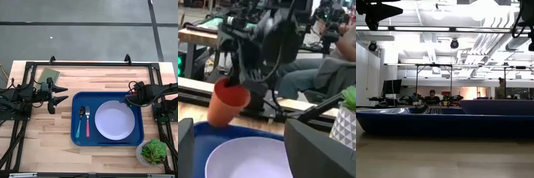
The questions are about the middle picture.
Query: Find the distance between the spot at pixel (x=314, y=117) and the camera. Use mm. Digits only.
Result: 711
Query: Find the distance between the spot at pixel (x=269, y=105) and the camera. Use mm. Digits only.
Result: 696
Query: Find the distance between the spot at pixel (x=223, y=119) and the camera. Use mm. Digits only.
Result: 535
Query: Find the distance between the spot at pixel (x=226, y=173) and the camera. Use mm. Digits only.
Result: 464
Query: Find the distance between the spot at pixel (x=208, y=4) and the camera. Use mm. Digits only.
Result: 5133
